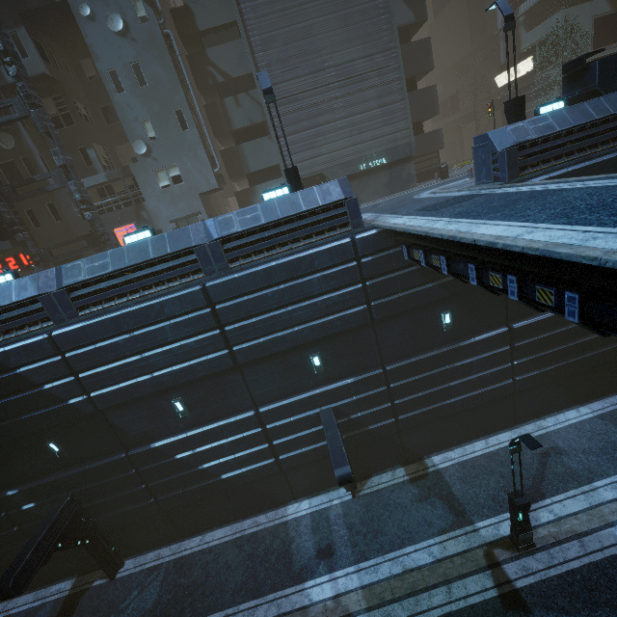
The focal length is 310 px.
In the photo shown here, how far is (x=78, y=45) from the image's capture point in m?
22.2

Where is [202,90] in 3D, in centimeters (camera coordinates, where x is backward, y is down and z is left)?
(-2189, -1549, 749)

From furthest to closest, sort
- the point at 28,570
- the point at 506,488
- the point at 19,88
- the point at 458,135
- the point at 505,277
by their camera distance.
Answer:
1. the point at 458,135
2. the point at 19,88
3. the point at 506,488
4. the point at 28,570
5. the point at 505,277

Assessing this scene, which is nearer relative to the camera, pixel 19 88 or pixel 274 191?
pixel 274 191

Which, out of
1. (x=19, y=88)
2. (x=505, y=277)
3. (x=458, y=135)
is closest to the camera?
(x=505, y=277)

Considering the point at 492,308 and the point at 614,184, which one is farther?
the point at 492,308

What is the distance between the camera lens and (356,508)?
47.4 feet

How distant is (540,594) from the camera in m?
10.1

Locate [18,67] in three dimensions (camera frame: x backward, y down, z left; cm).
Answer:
(-1706, -1336, 1602)

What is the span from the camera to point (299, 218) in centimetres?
1189

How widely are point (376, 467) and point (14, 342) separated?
54.6 feet

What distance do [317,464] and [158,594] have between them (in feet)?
28.5

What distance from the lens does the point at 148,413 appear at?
1320cm

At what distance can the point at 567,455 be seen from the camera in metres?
13.9

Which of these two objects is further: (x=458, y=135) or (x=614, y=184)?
(x=458, y=135)

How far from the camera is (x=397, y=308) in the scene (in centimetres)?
1291

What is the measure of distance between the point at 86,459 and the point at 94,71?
2658 cm

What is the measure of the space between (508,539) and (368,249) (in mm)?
12195

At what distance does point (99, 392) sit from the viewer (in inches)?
490

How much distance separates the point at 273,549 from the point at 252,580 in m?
1.36

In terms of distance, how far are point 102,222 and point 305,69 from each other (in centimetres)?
1707

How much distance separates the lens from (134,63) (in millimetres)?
19406

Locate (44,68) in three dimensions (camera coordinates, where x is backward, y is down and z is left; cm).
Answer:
(-1898, -1474, 1623)
